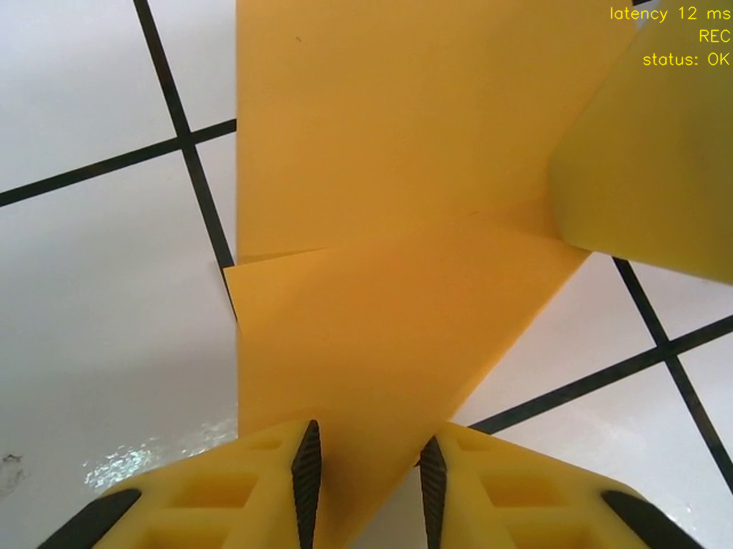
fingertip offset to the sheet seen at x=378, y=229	0.2 cm to the right; 3.0 cm up; 4.5 cm forward
